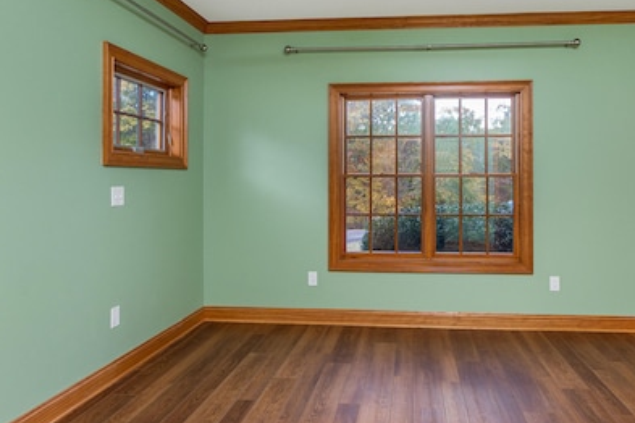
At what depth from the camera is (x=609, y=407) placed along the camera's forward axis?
2.33m

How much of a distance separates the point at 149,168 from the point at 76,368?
1312 millimetres

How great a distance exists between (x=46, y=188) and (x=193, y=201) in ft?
4.98

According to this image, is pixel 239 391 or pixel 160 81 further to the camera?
pixel 160 81

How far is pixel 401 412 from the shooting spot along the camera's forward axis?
242 centimetres

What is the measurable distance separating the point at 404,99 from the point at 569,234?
180 cm

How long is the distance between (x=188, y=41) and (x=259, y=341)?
2424mm

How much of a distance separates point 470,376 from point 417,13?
2777 mm

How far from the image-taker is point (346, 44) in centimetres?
373

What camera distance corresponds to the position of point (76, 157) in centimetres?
261

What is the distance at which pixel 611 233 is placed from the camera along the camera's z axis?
11.2 ft

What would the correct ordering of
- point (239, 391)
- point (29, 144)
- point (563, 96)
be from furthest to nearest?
1. point (563, 96)
2. point (239, 391)
3. point (29, 144)

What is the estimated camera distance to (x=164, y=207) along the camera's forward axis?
347 centimetres

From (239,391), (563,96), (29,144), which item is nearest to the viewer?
(29,144)

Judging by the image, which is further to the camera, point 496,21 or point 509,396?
point 496,21

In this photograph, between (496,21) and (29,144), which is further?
(496,21)

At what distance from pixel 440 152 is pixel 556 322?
5.58ft

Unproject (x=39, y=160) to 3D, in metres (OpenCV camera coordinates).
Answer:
(-1.36, -0.27, 2.37)

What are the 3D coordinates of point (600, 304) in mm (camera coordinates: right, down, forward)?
(2335, 763, 3451)

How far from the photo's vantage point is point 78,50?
8.47 feet

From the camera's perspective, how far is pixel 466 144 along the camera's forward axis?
144 inches

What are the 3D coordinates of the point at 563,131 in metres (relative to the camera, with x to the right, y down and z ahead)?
(2.05, -0.66, 3.42)

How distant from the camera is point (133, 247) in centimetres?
313
